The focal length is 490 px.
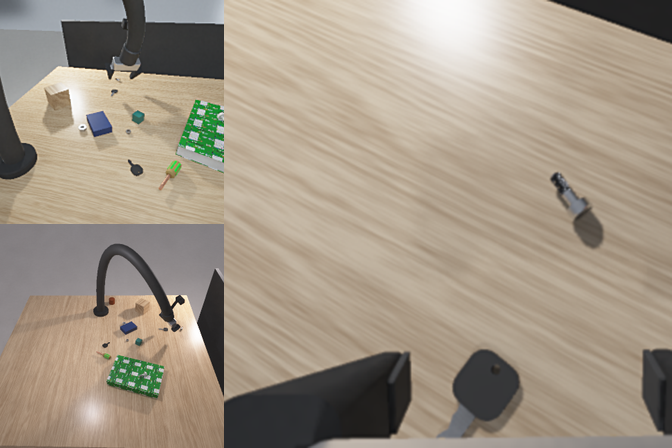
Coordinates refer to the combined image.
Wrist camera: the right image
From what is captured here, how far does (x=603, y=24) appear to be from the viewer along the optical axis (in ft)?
0.769

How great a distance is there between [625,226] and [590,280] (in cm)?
2.9

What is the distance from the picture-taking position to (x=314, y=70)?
0.908 feet

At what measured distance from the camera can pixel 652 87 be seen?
218mm

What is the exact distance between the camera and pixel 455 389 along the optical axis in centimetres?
20.6

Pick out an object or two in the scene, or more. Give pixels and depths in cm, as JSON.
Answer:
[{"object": "key", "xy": [481, 391], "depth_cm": 20.3}, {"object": "bolt", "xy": [571, 198], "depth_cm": 20.7}]

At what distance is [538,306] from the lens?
208mm

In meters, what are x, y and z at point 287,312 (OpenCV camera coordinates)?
(-0.071, 0.040, 0.242)

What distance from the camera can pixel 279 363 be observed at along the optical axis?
23.6cm

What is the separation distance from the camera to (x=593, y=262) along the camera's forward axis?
0.674 feet

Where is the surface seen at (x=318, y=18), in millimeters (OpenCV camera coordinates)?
(-71, -116, 286)

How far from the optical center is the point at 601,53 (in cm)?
23.0
